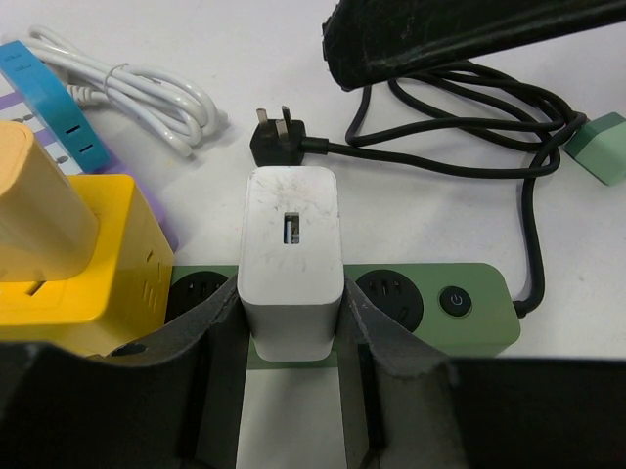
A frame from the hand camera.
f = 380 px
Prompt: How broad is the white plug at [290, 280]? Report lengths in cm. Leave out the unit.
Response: 3.1

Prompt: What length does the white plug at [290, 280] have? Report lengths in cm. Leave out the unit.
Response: 7.5

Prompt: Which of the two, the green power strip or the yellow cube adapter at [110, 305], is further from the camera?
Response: green power strip

